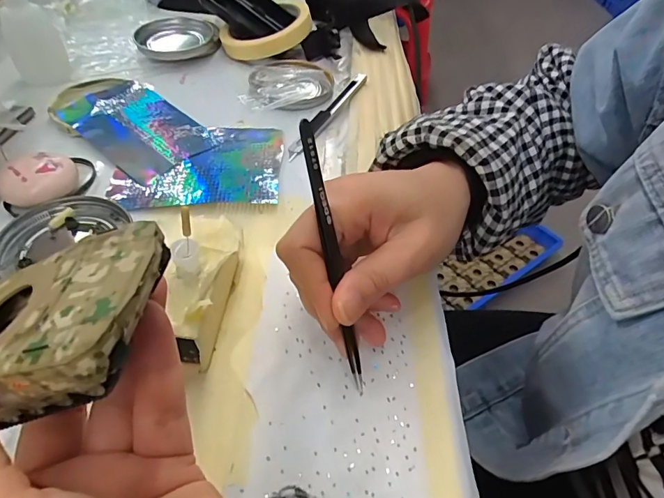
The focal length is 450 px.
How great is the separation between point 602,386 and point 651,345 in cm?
3.8

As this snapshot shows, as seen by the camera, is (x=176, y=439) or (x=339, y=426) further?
(x=339, y=426)

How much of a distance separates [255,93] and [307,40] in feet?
0.35

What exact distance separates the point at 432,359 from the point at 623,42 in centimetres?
21.4

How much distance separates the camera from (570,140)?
1.078ft

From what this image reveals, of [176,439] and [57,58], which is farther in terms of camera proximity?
[57,58]

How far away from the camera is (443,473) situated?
0.20m

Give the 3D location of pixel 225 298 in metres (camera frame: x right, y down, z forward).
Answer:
(-0.063, 0.029, 0.264)

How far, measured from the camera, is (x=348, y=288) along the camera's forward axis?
202 mm

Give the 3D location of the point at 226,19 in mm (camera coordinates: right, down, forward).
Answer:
(-111, -242, 470)

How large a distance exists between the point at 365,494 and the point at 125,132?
0.31m

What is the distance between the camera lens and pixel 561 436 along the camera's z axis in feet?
0.88

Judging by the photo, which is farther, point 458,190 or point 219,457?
point 458,190

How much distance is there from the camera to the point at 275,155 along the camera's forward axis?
35.7cm

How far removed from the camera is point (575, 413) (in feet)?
0.85

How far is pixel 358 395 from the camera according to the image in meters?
0.23

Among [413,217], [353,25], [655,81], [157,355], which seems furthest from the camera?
[353,25]

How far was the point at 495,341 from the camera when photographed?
1.488 ft

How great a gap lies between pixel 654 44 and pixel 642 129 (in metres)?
0.05

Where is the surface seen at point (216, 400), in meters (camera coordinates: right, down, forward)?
(-0.058, 0.075, 0.223)

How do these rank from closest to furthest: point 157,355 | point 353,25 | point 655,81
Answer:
point 157,355 < point 655,81 < point 353,25

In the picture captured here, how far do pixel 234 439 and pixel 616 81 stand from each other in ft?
0.96

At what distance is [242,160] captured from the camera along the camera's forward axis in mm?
346
